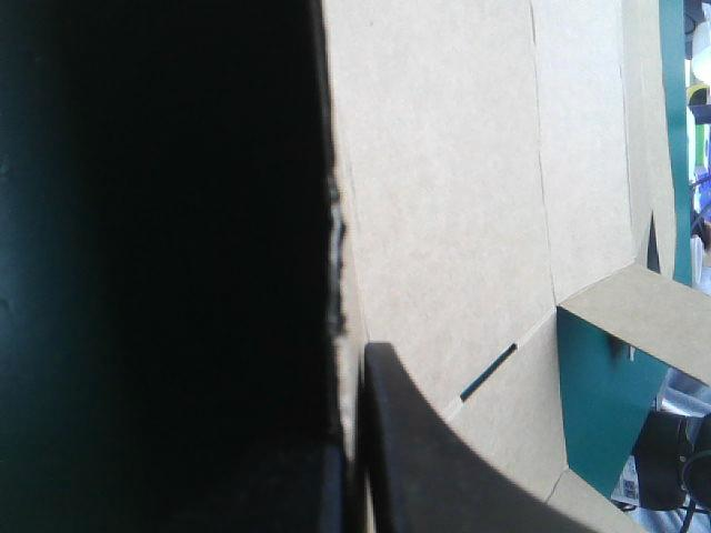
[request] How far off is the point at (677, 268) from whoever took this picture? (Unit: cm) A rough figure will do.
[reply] 66 centimetres.
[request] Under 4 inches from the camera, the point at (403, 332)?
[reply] No.
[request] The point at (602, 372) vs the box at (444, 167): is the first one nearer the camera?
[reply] No.
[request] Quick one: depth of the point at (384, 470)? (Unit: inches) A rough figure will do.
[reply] 3 inches.
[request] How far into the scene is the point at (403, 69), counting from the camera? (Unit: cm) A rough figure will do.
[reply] 21 centimetres.
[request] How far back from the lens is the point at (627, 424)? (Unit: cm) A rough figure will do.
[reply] 47 centimetres.
